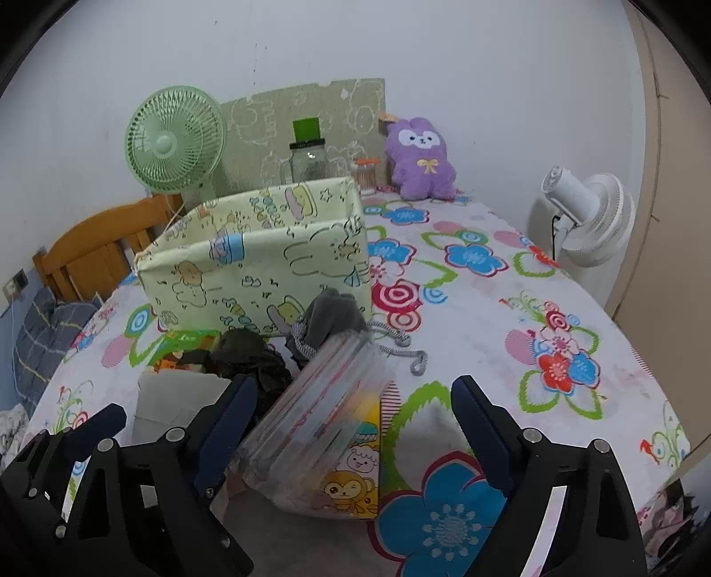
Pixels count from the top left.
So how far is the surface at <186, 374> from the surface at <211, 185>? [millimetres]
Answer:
Roughly 513 mm in a straight line.
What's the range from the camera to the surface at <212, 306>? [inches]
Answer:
Close to 8.0 in.
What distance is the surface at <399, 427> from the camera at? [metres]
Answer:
Close to 0.157 m.
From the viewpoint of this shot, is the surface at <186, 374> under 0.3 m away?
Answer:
Yes
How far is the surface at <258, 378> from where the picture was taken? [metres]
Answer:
The depth is 0.159 m.
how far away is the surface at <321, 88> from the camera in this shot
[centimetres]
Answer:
Maybe 48.5 cm.
